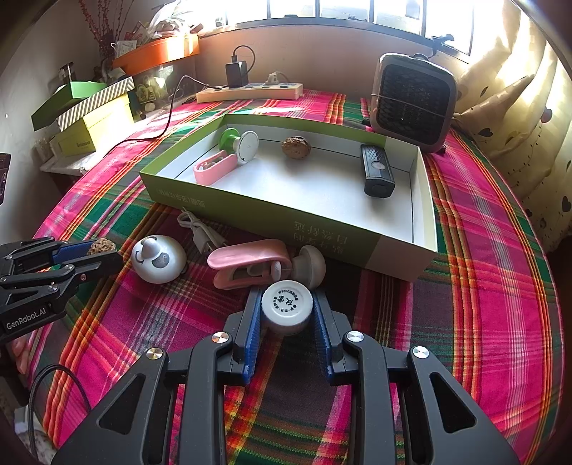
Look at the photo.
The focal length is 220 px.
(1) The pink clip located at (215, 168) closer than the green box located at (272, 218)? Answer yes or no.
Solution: No.
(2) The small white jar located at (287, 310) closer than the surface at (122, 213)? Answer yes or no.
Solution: Yes.
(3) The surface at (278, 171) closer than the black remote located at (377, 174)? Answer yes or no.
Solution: No.
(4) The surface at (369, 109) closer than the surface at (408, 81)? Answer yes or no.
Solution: No.
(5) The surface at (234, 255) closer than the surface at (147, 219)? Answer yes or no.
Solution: Yes.
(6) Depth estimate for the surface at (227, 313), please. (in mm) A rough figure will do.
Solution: 124
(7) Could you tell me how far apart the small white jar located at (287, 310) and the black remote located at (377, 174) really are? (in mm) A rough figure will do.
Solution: 136
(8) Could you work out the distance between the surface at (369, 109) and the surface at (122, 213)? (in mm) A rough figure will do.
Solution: 463
